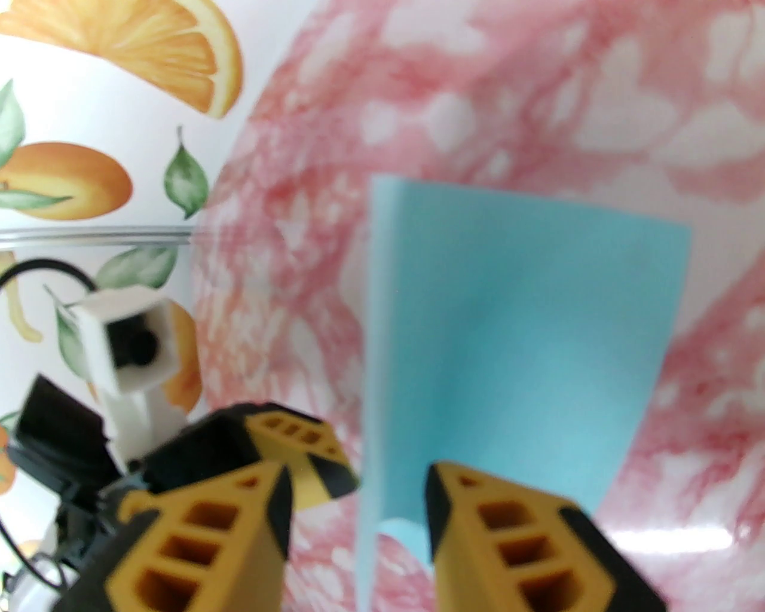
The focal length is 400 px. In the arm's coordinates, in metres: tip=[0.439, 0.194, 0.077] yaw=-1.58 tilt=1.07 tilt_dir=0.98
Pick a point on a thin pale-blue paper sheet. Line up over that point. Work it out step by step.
Thin pale-blue paper sheet: pixel (522, 317)
Where the gripper would land: (535, 428)
Error right in the image ≈ -0.006 m
Error up in the image ≈ 0.041 m
Image right, in the arm's axes = (cos(yaw), sin(yaw)) = (cos(-1.58), sin(-1.58)) = (-0.009, -1.000)
Image up, in the arm's axes = (-sin(yaw), cos(yaw)) = (1.000, -0.009)
Move = error right * image right + error up * image up = -0.006 * (-0.009, -1.000) + 0.041 * (1.000, -0.009) = (0.041, 0.006) m
Goal = tip + move = (0.439, 0.194) + (0.041, 0.006) = (0.480, 0.200) m
Distance to move = sqrt(0.041^2 + 0.006^2) = 0.041 m
Lined up already (within 0.02 m)? 0.041 >= 0.02, so no
